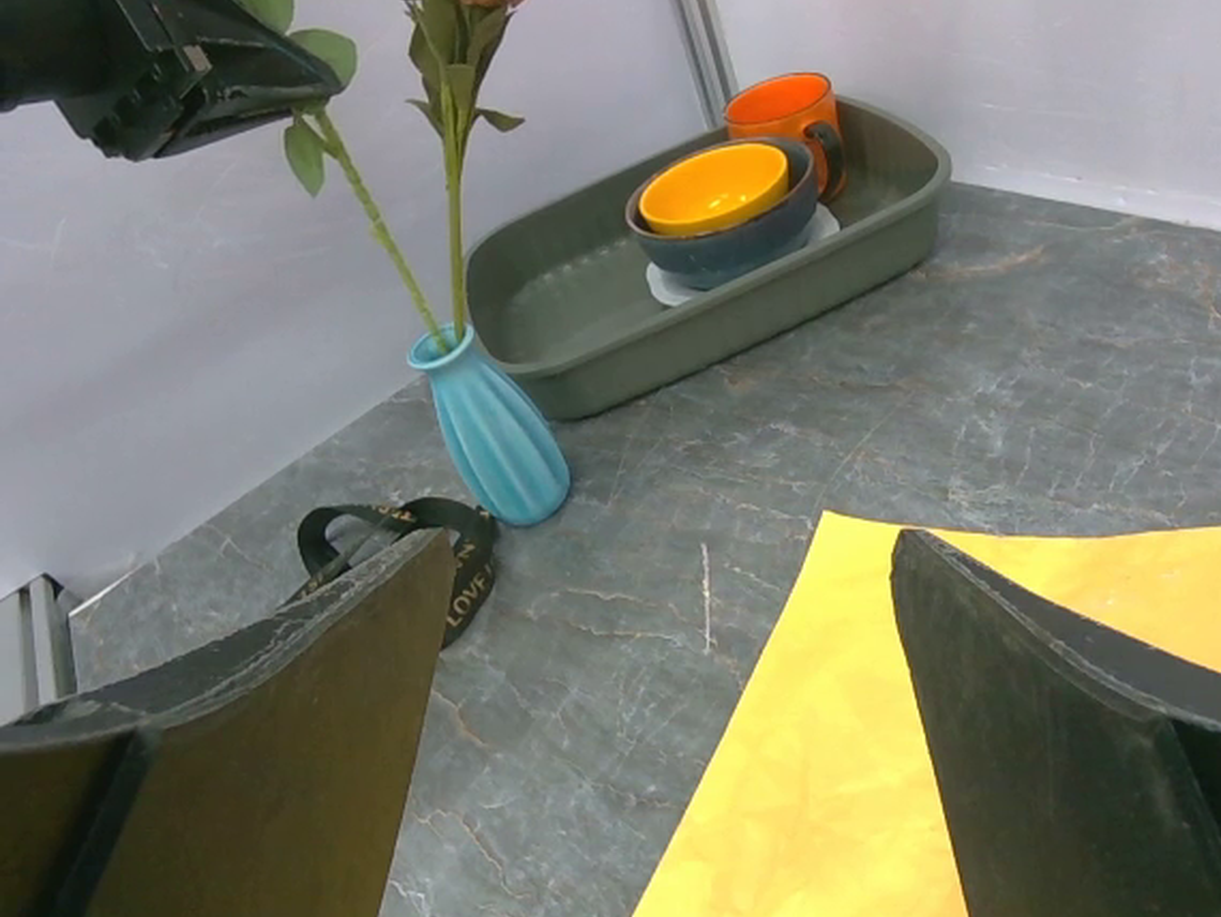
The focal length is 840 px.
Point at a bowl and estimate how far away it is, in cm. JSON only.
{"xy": [720, 187], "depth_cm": 61.1}
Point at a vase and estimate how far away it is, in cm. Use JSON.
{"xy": [506, 455], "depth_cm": 47.0}
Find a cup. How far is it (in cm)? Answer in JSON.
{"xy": [787, 106], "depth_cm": 66.6}
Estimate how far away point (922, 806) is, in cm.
30.7
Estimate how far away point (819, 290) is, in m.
0.554
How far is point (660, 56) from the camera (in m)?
0.800
